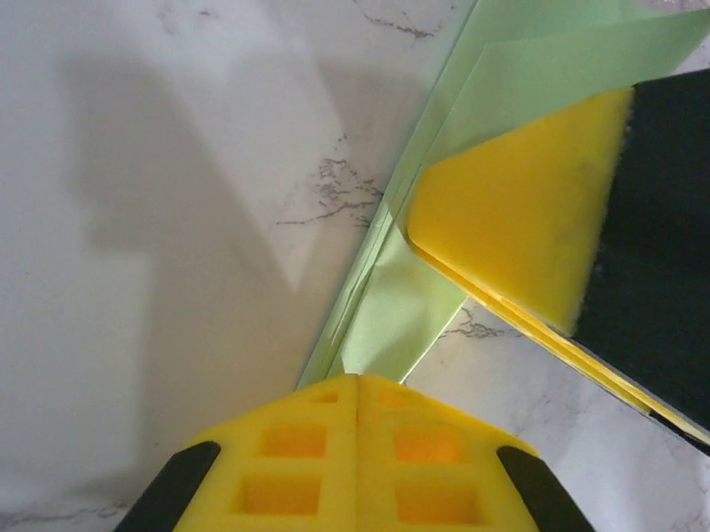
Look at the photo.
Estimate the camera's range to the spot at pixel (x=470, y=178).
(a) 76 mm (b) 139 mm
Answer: a
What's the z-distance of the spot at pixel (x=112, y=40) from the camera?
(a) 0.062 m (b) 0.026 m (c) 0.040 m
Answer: a
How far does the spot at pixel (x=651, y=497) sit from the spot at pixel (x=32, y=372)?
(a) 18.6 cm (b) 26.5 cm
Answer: b
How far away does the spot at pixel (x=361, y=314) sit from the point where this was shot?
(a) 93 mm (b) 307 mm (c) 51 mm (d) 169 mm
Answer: a
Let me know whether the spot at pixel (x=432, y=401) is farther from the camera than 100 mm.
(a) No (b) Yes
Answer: a
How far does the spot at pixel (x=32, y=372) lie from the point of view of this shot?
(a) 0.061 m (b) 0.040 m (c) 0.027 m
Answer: a
